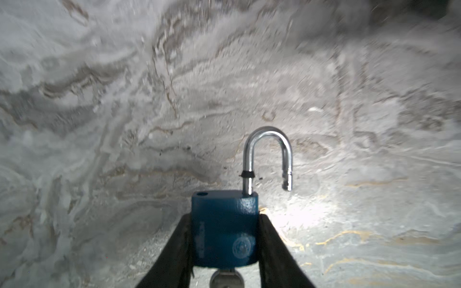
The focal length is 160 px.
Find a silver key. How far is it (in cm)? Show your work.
Pixel: (226, 278)
Opposite edges: (211, 278), (242, 278)
Span in the image = 242 - 211 = 31 px
Actual span ~ 1.7 cm
Depth = focal length * actual span / span in the image = 160 * 1.7 / 31 = 8.8 cm
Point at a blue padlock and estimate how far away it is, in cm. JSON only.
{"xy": [224, 213], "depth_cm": 8.5}
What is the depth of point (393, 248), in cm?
16.0
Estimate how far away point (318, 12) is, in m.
0.18
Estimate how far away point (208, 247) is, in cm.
8.4
